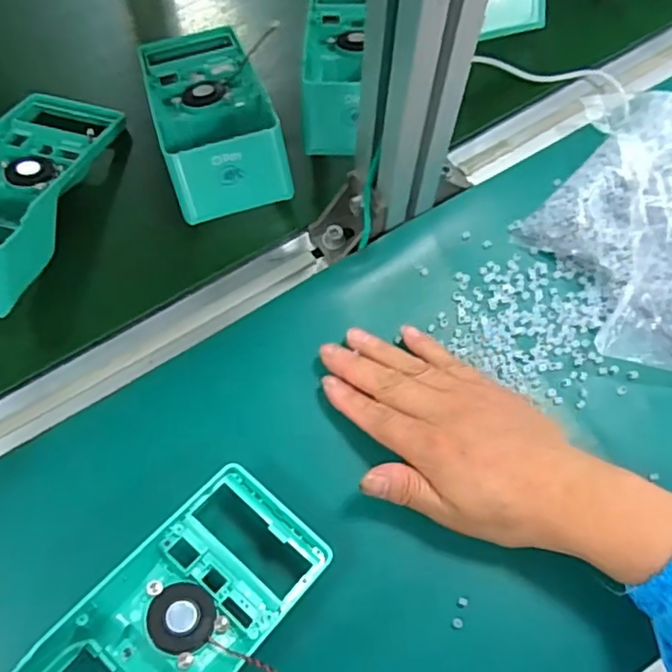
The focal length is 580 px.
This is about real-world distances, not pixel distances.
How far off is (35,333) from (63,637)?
19.8 cm

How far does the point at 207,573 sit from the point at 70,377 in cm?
16.6

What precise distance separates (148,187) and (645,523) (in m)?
0.395

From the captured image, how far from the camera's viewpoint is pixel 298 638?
303mm

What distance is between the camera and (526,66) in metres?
0.487

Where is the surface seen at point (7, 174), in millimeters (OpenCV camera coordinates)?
(-231, -112, 416)

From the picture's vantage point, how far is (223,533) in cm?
32.8

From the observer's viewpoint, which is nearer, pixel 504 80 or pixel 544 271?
pixel 544 271

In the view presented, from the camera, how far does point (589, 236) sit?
15.63 inches

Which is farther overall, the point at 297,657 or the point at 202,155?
the point at 202,155

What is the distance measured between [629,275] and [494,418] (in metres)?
0.149

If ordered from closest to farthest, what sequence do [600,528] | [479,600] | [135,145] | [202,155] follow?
[600,528] < [479,600] < [202,155] < [135,145]

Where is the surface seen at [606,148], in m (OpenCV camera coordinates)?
(0.181, -0.124, 0.417)

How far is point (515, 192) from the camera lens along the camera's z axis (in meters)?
0.439

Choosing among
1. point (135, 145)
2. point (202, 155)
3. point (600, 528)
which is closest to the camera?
point (600, 528)

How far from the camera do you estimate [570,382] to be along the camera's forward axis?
37.7 centimetres

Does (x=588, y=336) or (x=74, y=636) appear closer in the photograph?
(x=74, y=636)

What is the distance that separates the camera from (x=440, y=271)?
40.7cm

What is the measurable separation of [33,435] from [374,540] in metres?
0.224

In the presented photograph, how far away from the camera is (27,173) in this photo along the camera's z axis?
0.421 meters

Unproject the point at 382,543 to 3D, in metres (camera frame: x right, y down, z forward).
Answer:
(0.027, 0.121, 0.330)

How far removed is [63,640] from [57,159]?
325 millimetres

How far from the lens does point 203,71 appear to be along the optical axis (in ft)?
1.532
